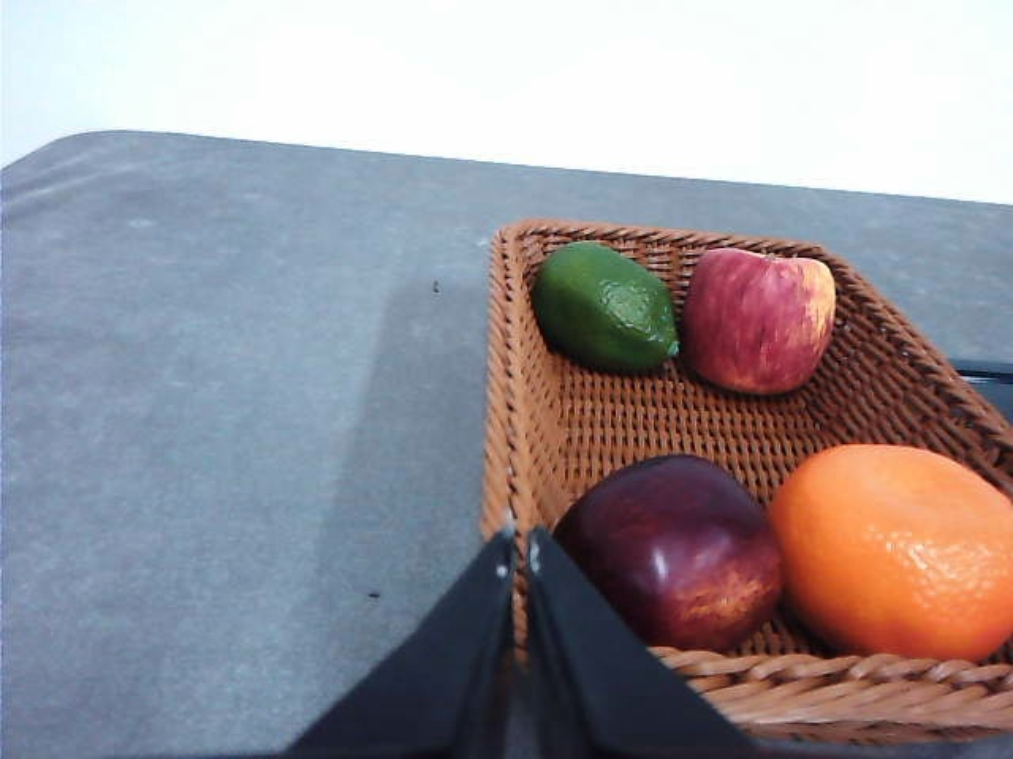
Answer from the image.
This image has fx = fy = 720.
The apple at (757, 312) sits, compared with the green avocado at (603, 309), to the right in the photo.
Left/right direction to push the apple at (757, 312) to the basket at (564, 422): left.
